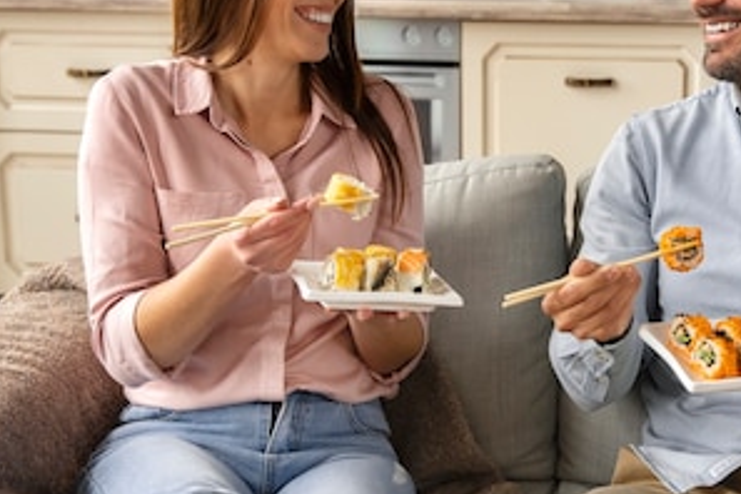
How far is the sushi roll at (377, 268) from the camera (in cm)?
176.5
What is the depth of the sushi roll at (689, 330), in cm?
177.6
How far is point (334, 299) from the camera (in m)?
1.715
